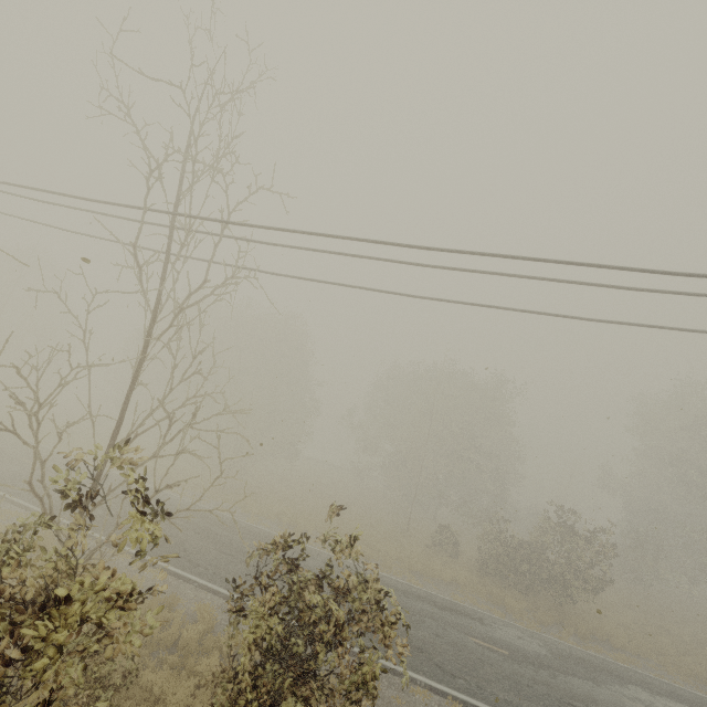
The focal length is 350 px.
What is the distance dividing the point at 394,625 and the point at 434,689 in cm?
864

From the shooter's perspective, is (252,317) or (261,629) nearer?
(261,629)

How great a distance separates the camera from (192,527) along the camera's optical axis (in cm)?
1730

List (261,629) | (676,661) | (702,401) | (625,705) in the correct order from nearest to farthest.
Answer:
(261,629) < (625,705) < (676,661) < (702,401)

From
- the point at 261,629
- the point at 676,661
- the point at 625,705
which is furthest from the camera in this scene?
the point at 676,661

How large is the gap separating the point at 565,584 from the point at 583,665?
622 cm

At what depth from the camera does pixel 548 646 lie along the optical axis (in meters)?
15.3

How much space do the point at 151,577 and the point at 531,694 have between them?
534 inches

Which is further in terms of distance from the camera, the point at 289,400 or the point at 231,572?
the point at 289,400

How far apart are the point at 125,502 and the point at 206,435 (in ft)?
54.5

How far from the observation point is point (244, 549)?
16438 mm

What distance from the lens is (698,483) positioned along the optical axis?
2547cm

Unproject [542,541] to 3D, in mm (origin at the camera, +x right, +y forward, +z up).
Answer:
(11322, 21125, -11256)

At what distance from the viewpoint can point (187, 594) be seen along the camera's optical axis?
12266mm

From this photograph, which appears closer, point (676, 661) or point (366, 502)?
point (676, 661)

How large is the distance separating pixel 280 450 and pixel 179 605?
24.8 metres

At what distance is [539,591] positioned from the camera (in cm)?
2178

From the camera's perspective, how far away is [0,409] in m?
30.5

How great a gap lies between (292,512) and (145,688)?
673 inches

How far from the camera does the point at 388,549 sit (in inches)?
883
